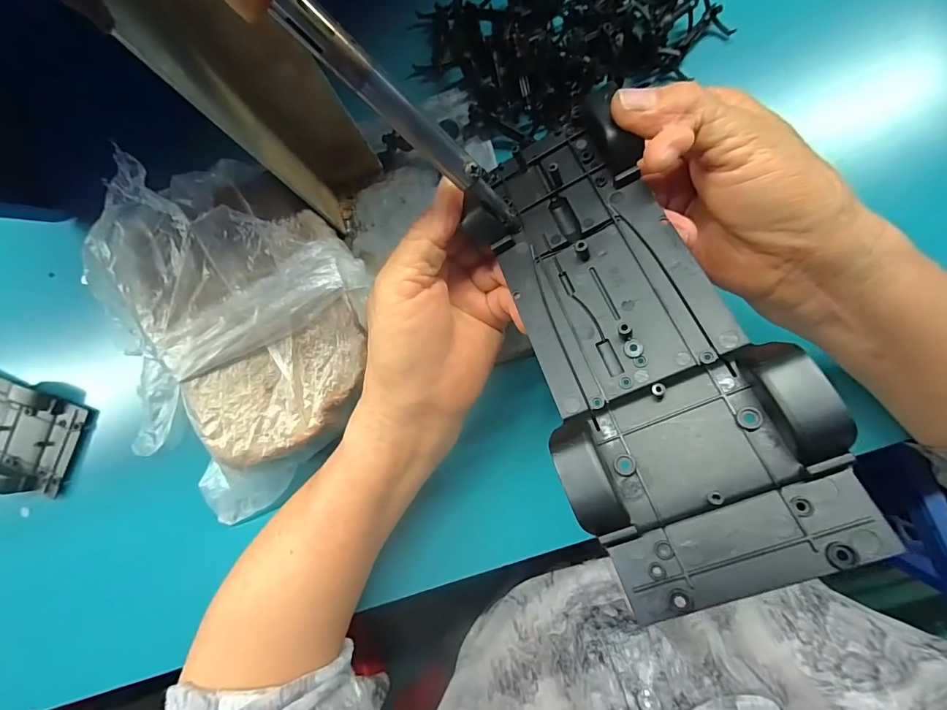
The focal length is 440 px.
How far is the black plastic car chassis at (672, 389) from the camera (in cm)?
16.1
